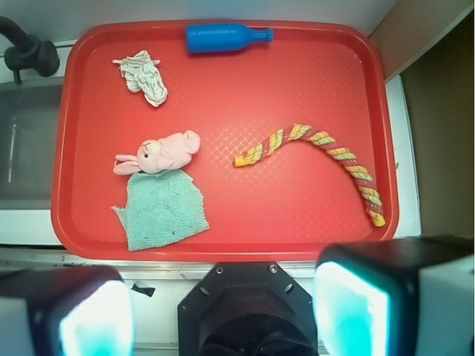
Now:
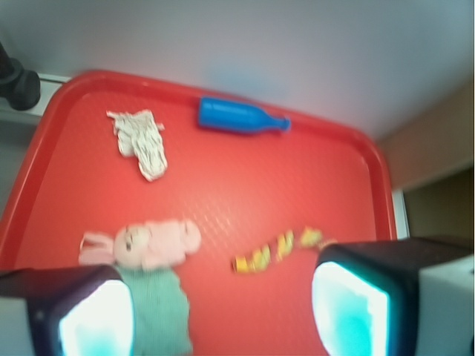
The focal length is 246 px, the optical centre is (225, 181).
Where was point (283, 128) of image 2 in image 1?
[267, 40]
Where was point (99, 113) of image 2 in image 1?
[107, 62]
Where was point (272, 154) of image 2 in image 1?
[259, 65]
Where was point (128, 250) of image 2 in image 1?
[146, 157]
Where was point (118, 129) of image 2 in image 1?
[124, 71]
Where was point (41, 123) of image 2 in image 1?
[65, 81]
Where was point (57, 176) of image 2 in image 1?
[87, 118]
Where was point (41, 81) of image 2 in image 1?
[57, 48]
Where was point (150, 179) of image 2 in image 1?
[155, 104]
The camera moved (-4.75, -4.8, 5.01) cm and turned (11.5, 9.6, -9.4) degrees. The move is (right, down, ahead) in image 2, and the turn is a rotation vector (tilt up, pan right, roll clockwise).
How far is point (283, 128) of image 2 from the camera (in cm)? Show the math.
Match in image 1: (267, 40)
Lens distortion: small
With the camera's turn undone = (267, 40) rotated by (-11.5, -9.6, 9.4) degrees = (240, 106)
Parallax in x = 240 - 283 = -43 px
Pixels from centre = 240 - 225 = 15 px
Depth = (focal length · move right - pixels from centre · move ahead) / parallax = (246 · (-4.75) - 15 · 5.01) / (-43) = (-1168.5 - 75.15) / (-43) = -1243.65 / (-43) = 28.9 cm
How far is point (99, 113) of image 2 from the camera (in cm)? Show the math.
Match in image 1: (107, 62)
Lens distortion: too large to triangulate
Depth by eye ≈ 26.3 cm
